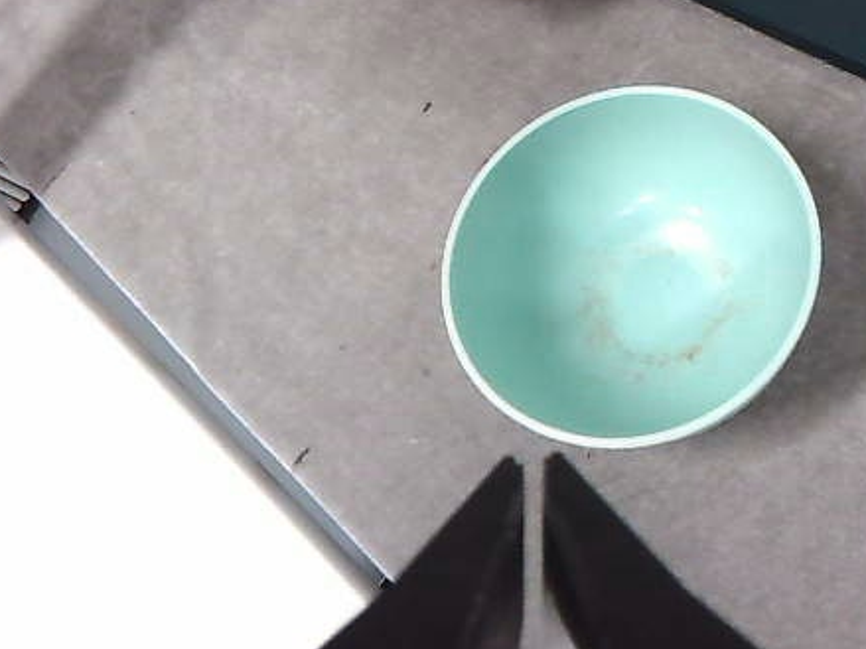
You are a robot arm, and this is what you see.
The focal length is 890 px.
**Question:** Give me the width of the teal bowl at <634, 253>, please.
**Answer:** About 11.9 cm.

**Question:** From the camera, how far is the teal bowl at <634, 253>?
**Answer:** Roughly 33.2 cm from the viewpoint.

